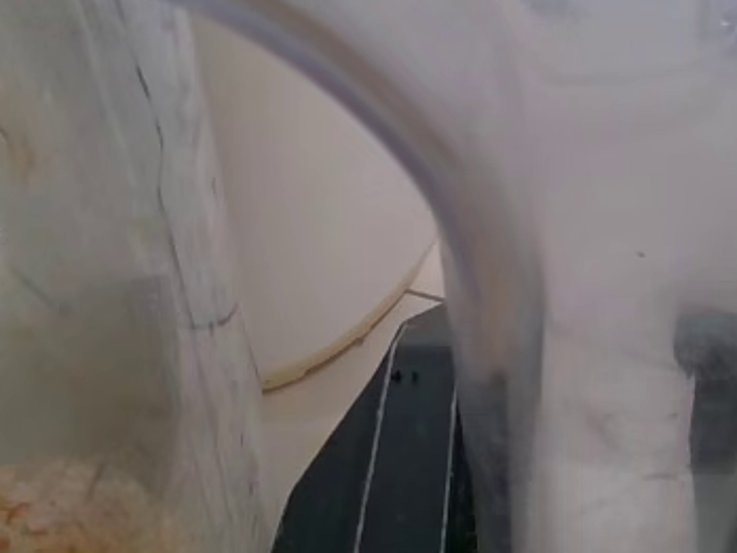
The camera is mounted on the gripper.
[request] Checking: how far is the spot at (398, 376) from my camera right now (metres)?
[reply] 0.073 metres
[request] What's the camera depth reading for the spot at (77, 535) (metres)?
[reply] 0.109 metres
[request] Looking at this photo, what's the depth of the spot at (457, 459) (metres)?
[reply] 0.067 metres
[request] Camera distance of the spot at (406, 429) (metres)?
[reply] 0.069 metres
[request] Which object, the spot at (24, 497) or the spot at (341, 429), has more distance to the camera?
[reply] the spot at (24, 497)
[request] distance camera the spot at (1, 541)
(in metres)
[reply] 0.104 metres
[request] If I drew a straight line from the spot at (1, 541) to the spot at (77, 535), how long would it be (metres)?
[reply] 0.009 metres
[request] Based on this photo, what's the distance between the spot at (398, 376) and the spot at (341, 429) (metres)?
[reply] 0.007 metres
